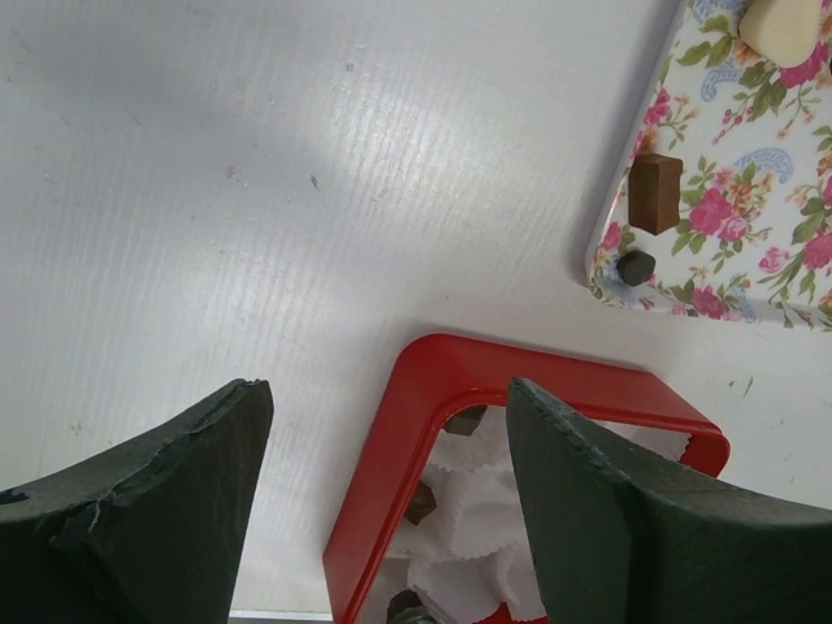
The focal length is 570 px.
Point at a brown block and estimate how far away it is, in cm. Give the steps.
Location: (655, 169)
Opposite edges: (651, 233), (657, 155)
Span in the image = √((657 − 651)² + (233 − 155)²) = 78 px
Physical span ≈ 3.7 cm
Distance from the camera = focal length × physical span ÷ span in the image = 570 × 3.7 ÷ 78 = 27.0 cm
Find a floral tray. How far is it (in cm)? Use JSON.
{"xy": [793, 241], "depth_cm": 32.0}
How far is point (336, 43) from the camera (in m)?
0.221
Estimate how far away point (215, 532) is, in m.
0.109
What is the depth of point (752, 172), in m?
0.291
